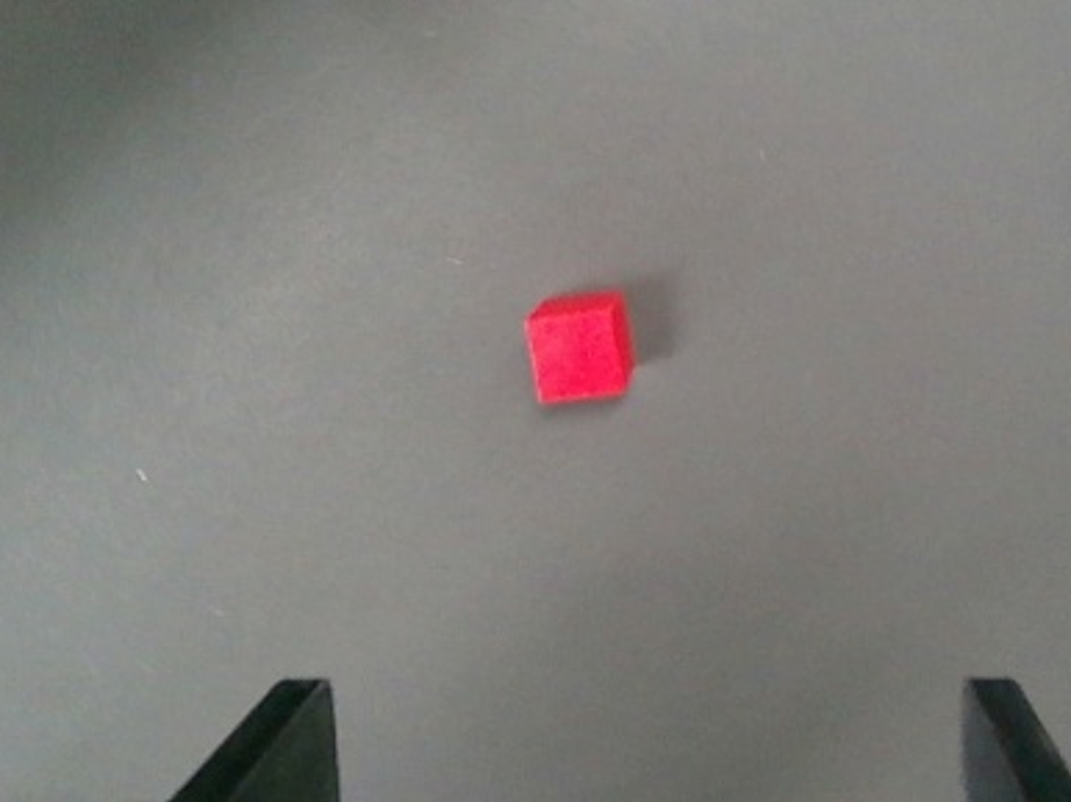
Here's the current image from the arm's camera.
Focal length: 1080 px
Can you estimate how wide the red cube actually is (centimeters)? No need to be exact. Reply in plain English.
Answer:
4 cm, roughly.
